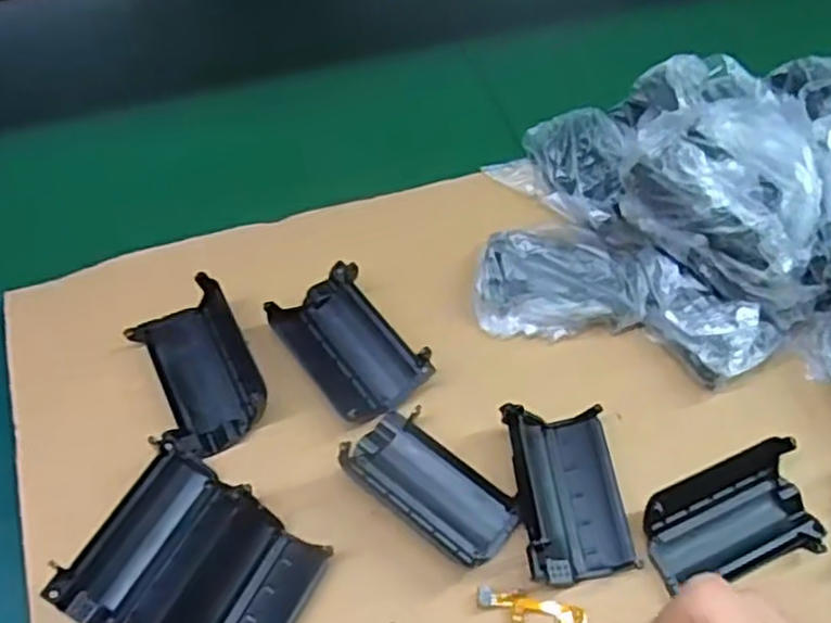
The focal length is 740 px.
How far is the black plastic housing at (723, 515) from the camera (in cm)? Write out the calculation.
Edges: (647, 546), (800, 493)
Actual size ≈ 6.6 cm
Apparent size = √((800 − 647)² + (546 − 493)²) = 162 px
Distance from the camera = focal length × actual size / apparent size = 740 × 6.6 / 162 = 30.1 cm
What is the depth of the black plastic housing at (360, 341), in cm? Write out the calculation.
Edges: (310, 288), (402, 404)
Actual size ≈ 6.7 cm
Apparent size = √((402 − 310)² + (404 − 288)²) = 148 px
Distance from the camera = focal length × actual size / apparent size = 740 × 6.7 / 148 = 33.5 cm
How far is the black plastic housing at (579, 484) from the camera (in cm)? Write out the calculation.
Edges: (520, 405), (554, 586)
Actual size ≈ 7.6 cm
Apparent size = √((554 − 520)² + (586 − 405)²) = 184 px
Distance from the camera = focal length × actual size / apparent size = 740 × 7.6 / 184 = 30.6 cm
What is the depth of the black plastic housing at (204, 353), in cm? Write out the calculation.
Edges: (172, 312), (239, 442)
Actual size ≈ 6.4 cm
Apparent size = √((239 − 172)² + (442 − 312)²) = 146 px
Distance from the camera = focal length × actual size / apparent size = 740 × 6.4 / 146 = 32.4 cm
